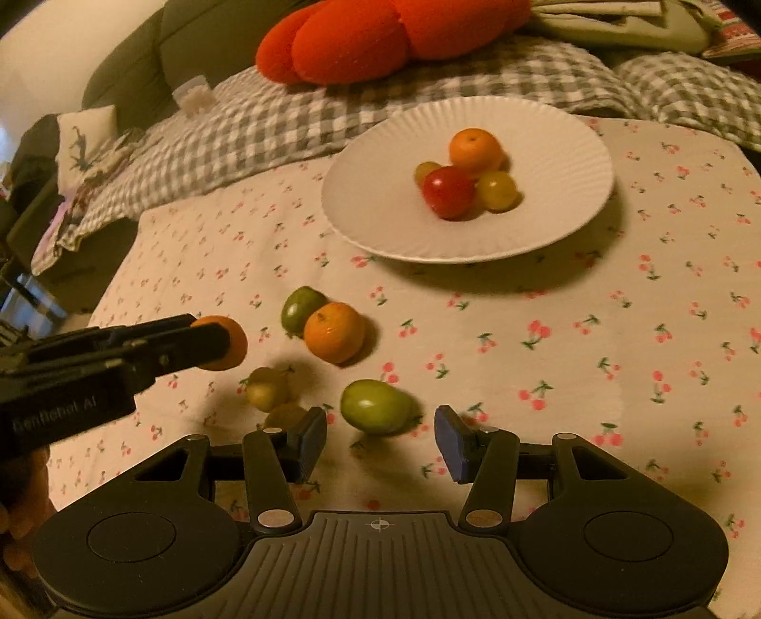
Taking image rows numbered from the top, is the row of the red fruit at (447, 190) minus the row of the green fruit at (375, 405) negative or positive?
Negative

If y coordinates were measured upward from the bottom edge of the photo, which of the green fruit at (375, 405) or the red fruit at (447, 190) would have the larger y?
The red fruit

